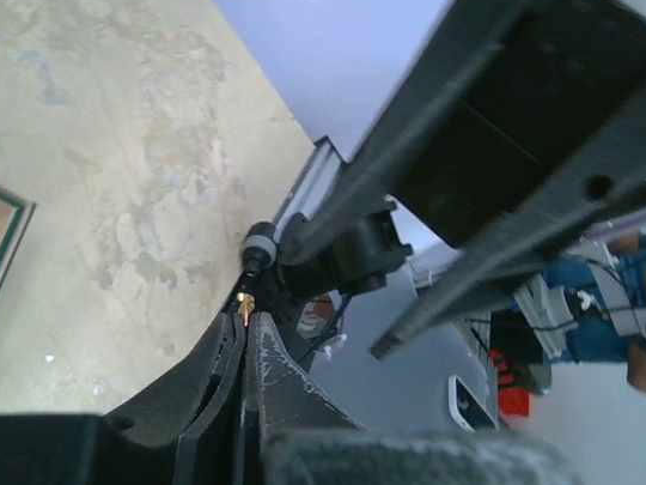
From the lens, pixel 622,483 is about 94 inches away.
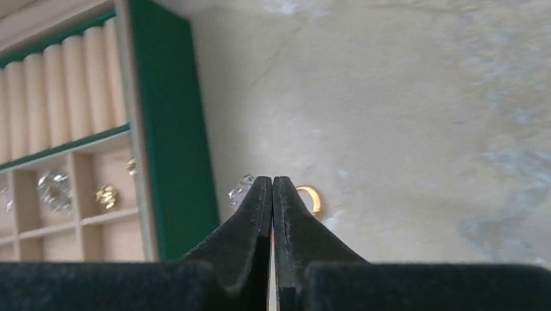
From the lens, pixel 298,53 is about 10 inches away.
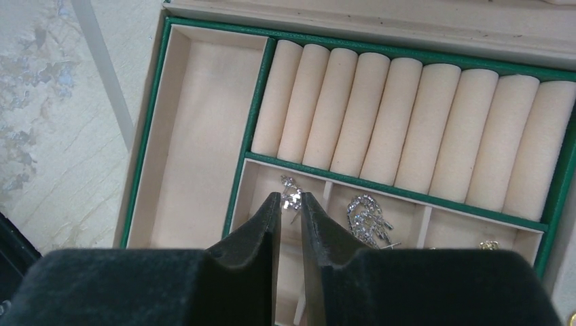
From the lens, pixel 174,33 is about 7 inches away.
